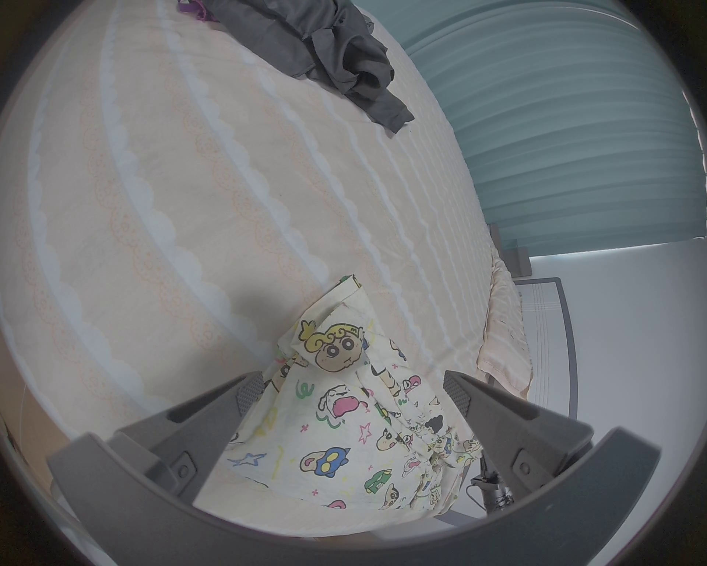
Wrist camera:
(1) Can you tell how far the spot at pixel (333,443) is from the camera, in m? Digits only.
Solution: 0.142
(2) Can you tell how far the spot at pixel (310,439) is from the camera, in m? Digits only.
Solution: 0.126
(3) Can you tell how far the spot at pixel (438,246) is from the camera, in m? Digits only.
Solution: 0.358
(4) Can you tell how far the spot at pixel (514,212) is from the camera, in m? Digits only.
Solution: 1.125
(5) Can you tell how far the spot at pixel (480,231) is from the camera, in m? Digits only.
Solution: 0.800
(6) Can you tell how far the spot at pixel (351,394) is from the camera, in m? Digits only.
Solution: 0.168
